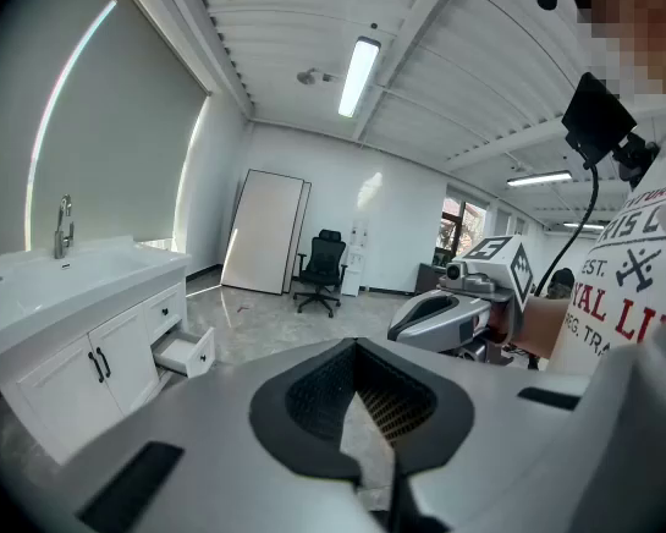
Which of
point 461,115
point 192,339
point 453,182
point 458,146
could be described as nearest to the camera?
point 192,339

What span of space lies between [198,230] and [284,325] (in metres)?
1.888

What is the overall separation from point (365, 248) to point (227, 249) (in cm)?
231.6

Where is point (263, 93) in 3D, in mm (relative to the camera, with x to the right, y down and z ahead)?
(-1185, -2684, 2143)

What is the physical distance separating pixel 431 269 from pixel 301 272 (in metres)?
2.482

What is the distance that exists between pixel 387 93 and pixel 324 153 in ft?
5.064

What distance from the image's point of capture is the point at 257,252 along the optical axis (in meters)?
2.698

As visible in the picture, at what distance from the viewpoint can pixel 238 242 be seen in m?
2.650

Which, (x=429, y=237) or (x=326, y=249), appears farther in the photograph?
(x=429, y=237)

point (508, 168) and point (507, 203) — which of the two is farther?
point (507, 203)

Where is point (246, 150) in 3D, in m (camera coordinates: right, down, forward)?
(-1.630, -2.061, 2.869)

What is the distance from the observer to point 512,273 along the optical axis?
0.132 metres

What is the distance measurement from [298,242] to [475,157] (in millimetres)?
3407

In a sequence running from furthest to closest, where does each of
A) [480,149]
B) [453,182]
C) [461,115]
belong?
[453,182], [480,149], [461,115]

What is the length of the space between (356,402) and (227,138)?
3736 millimetres

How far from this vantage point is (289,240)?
9.149 ft

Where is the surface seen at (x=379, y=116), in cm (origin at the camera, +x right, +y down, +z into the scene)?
(67.7, -232.7, 227.5)

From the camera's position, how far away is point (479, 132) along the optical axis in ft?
5.955

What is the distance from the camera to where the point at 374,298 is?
3.327m

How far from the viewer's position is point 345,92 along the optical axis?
1.504m

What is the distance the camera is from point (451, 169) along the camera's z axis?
2985 mm

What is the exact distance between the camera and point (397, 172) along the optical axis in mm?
3177

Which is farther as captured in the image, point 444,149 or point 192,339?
point 444,149
